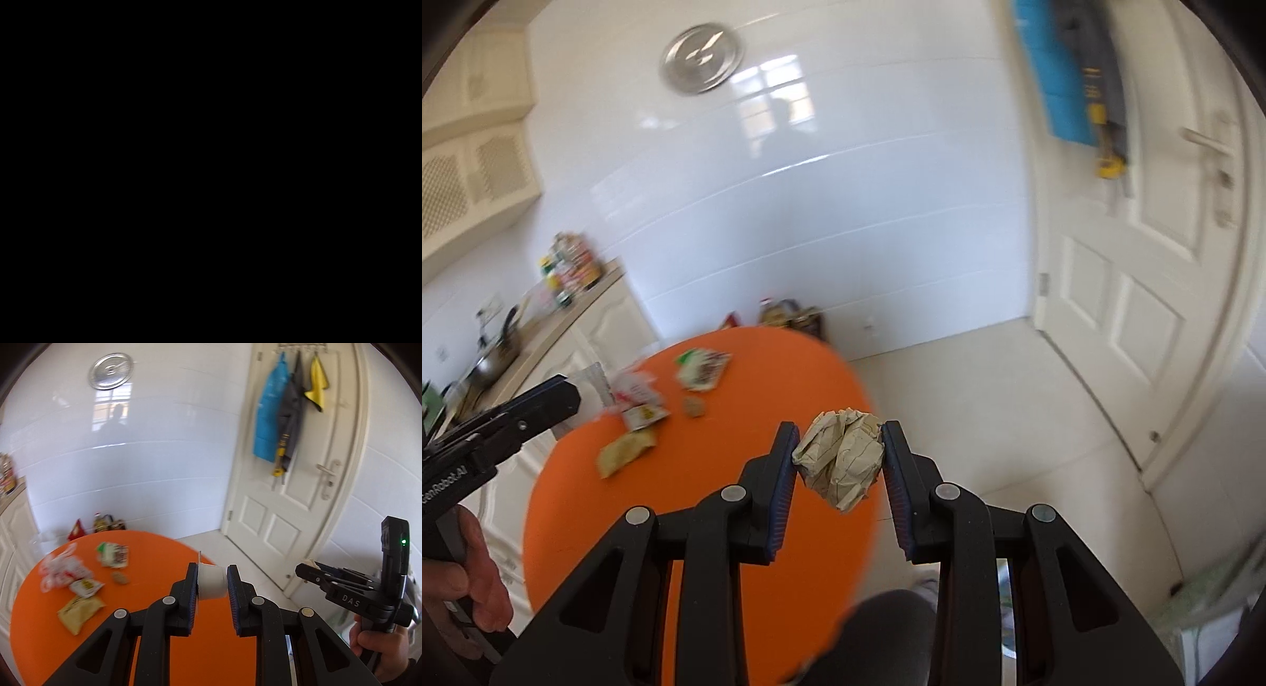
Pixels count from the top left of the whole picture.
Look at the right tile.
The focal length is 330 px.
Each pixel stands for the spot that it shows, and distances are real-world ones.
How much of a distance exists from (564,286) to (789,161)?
1058 mm

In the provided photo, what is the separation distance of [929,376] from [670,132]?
56.37 inches

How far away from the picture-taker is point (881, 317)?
142.1cm

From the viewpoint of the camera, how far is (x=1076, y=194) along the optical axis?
2.521 feet

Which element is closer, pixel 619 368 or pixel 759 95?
pixel 759 95

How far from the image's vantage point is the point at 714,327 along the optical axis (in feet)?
4.62

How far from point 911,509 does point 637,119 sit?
4.690 ft

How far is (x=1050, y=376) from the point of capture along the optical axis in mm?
1125

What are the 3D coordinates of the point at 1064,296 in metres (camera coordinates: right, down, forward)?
(0.921, -0.211, 1.071)

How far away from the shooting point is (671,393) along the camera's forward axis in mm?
440

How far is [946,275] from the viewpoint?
4.305 feet

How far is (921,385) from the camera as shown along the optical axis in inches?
51.28

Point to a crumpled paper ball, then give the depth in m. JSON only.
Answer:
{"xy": [839, 458], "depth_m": 0.106}

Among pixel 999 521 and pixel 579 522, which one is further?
pixel 579 522

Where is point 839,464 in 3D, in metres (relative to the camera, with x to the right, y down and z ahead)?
(0.001, 0.039, 0.105)

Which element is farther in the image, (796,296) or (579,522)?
(796,296)

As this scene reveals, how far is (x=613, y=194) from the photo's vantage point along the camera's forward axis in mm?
1007

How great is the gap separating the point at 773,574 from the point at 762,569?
12mm
